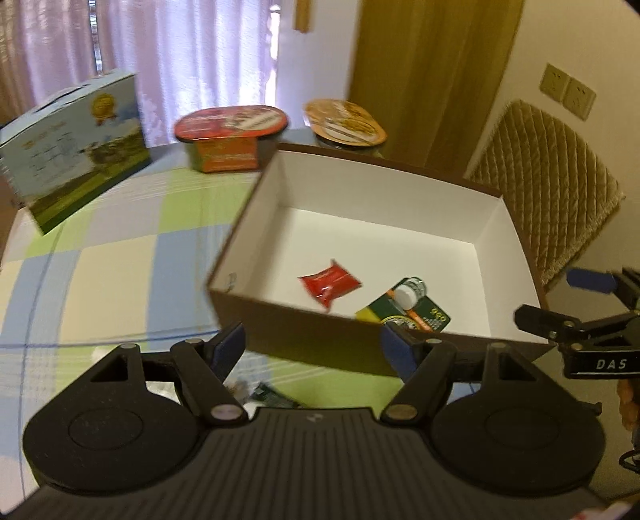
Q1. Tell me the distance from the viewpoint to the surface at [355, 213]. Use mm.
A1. 448 millimeters.

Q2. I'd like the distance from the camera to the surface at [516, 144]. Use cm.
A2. 62.7 centimeters.

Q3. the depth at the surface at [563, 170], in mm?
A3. 508 millimeters.

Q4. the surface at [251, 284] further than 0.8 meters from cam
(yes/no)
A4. No.

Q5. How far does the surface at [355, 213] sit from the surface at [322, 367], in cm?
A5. 23.8 centimeters.

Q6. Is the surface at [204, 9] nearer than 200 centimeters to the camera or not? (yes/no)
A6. Yes.

